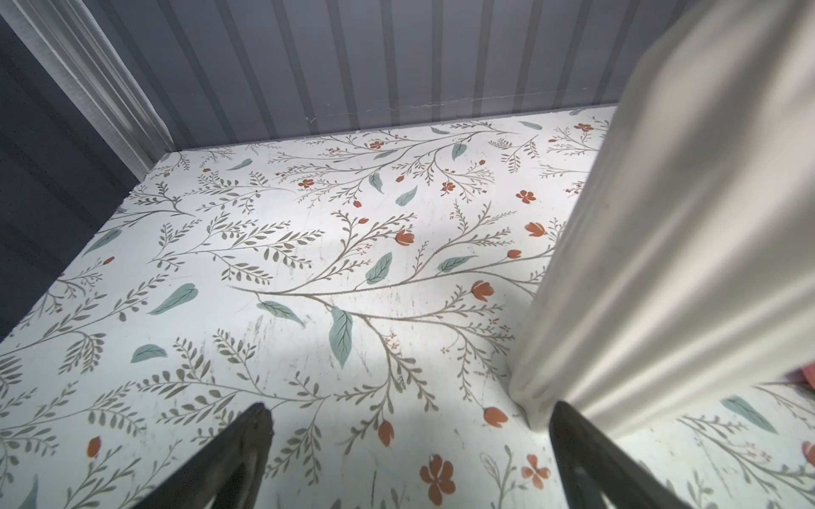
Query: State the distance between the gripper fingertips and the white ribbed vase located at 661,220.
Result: The gap is 8.5 centimeters.
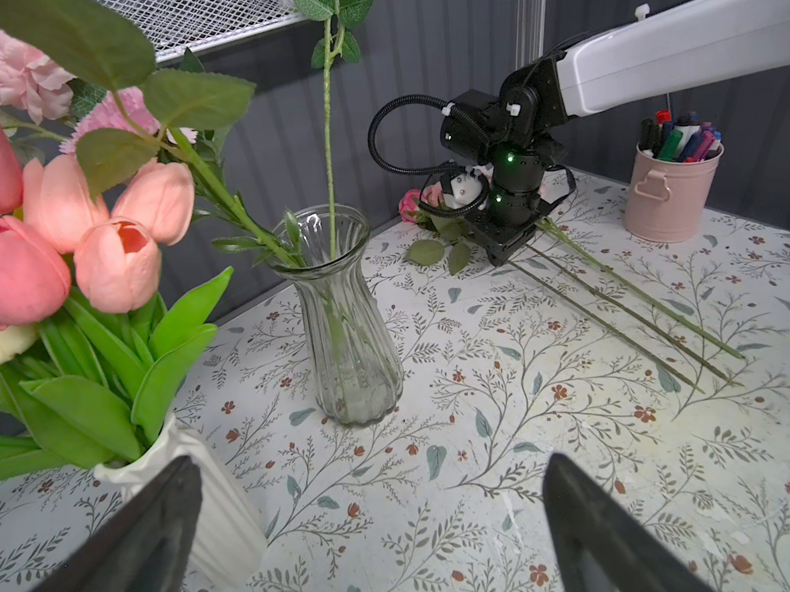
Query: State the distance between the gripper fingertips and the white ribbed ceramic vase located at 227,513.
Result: The gap is 26.7 centimeters.
